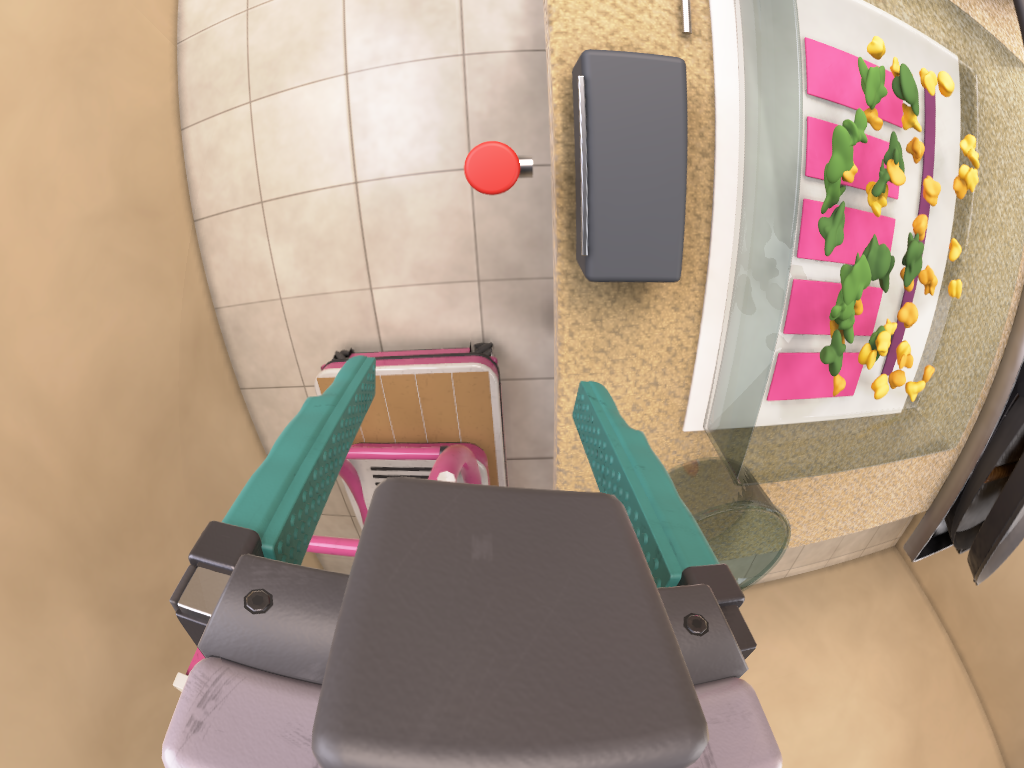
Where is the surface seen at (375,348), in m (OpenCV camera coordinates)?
(-0.400, -0.104, 1.199)

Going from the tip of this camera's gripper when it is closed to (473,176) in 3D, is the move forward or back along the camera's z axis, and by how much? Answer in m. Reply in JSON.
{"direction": "forward", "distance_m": 0.078}

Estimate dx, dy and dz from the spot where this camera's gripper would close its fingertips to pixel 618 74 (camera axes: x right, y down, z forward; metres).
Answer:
(0.080, -0.193, 0.040)

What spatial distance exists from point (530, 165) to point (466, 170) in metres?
0.042

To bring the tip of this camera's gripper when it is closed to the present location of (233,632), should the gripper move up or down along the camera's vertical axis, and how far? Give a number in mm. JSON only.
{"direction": "down", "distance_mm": 33}

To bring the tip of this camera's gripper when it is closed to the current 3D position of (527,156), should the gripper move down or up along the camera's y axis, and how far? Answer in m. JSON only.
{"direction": "up", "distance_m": 0.151}

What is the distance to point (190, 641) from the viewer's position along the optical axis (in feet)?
2.732

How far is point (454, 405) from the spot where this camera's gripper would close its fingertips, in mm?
907

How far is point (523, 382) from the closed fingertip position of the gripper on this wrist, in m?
1.079

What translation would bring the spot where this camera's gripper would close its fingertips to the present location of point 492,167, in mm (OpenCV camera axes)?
(2, -138, 75)

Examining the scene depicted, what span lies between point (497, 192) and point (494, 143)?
0.032 metres

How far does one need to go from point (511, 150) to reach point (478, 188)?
0.032 metres

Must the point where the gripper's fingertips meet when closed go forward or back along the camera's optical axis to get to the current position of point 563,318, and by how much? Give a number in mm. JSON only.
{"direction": "forward", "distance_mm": 187}

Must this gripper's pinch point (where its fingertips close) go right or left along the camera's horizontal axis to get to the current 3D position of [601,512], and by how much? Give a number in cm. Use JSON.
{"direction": "right", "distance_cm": 2.5}

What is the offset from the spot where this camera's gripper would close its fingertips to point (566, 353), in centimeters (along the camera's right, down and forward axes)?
(6.2, -2.8, 20.3)

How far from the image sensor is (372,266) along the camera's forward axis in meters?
1.078

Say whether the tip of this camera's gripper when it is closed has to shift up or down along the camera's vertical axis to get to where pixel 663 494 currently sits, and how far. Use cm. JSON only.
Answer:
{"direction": "down", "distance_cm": 2.8}

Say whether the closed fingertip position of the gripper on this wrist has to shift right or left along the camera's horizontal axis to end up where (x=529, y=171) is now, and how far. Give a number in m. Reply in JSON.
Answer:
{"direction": "right", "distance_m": 0.025}

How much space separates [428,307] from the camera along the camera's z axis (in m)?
1.136

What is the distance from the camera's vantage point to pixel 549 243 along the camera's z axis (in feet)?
3.423
